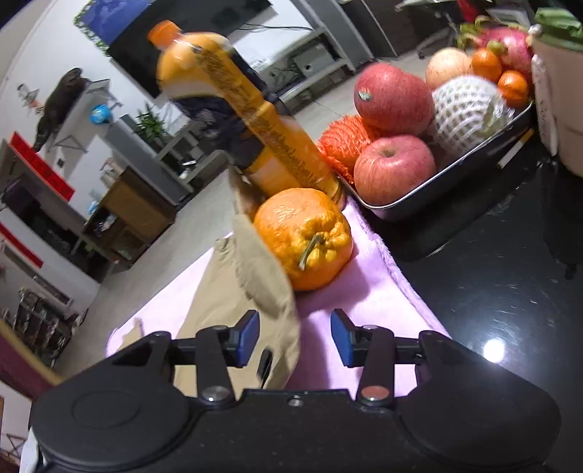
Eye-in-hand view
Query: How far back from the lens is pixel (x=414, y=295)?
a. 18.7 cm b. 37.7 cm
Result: a
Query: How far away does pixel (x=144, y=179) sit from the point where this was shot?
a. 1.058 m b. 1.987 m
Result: b
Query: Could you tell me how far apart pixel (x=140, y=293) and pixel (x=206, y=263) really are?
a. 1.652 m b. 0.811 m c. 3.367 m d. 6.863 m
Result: a
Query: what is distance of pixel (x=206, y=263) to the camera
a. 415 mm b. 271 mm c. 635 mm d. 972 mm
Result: a
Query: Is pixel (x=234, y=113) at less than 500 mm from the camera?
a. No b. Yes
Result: b
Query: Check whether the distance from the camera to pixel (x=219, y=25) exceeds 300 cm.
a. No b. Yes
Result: a
